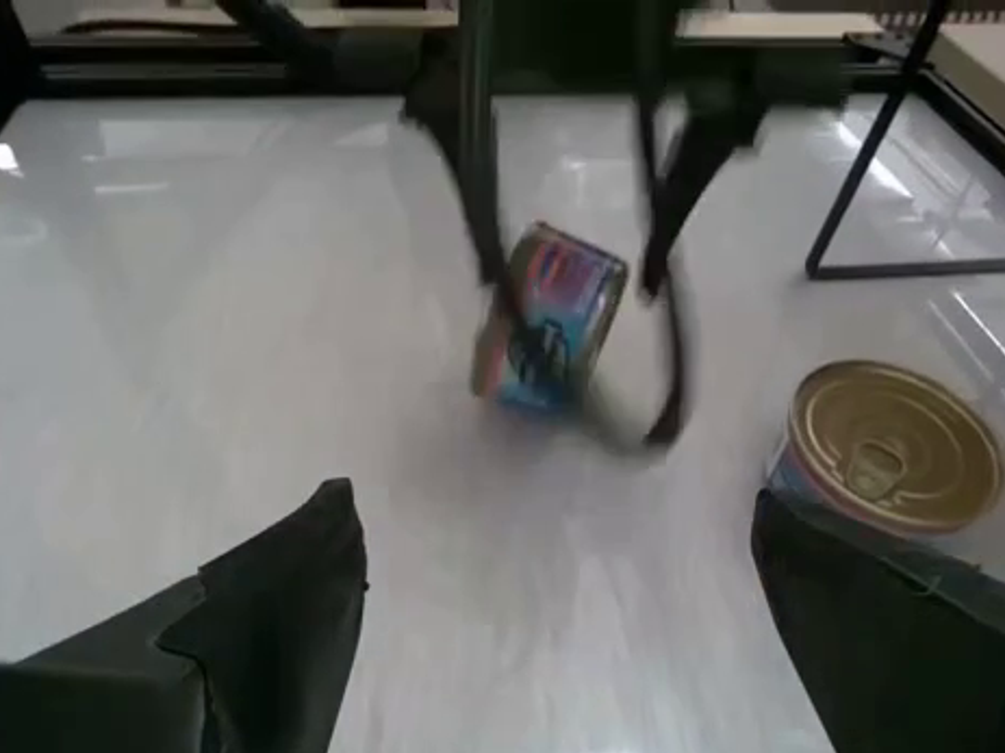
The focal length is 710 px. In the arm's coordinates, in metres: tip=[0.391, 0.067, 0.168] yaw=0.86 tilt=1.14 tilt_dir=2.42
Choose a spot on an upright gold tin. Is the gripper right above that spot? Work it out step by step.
Upright gold tin: at (888, 454)
Where the gripper would land: below the image
Error right in the image ≈ 0.147 m
Error up in the image ≈ 0.117 m
Image right, in the arm's axes = (cos(yaw), sin(yaw)) = (cos(0.86), sin(0.86)) = (0.652, 0.758)
Image up, in the arm's axes = (-sin(yaw), cos(yaw)) = (-0.758, 0.652)
Move = error right × image right + error up × image up = 0.147 × (0.652, 0.758) + 0.117 × (-0.758, 0.652) = (0.007, 0.188) m
New position = tip + move = (0.391, 0.067) + (0.007, 0.188) = (0.398, 0.255) m
Distance to move = √(0.007² + 0.188²) = 0.188 m
Lined up (within 0.02 m)? 0.188 ≥ 0.02, so no
